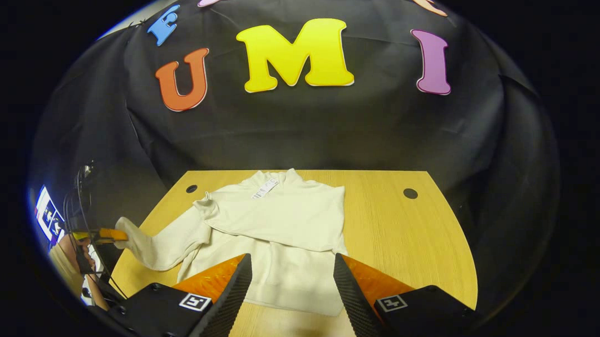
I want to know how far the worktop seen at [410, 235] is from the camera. About 0.377 meters
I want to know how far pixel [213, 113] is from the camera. About 0.597 meters
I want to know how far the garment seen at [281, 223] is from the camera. About 0.442 meters
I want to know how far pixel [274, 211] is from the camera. About 0.495 meters
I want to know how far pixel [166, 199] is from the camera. About 0.610 meters
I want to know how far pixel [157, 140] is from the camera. About 0.683 meters
